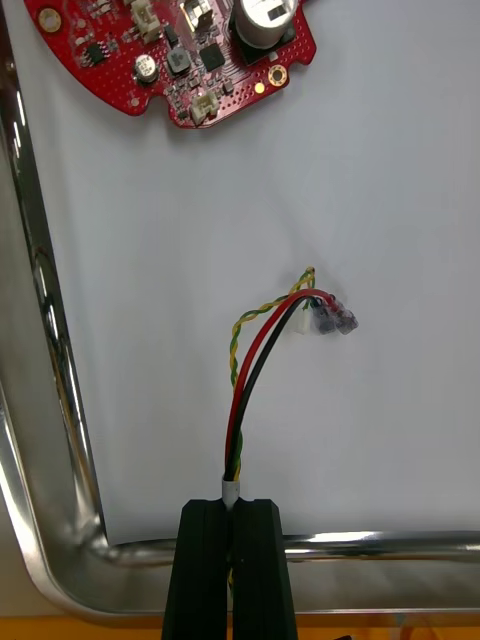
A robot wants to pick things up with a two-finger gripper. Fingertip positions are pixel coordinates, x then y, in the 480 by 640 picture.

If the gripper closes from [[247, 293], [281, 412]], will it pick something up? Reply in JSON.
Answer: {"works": true}

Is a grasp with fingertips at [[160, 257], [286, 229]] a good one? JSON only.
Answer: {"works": false, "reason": "misses"}

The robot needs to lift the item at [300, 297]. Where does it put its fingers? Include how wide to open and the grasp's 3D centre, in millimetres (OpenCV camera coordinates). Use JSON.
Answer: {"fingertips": [[213, 364], [377, 316]], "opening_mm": 64, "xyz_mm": [24, 8, 150]}

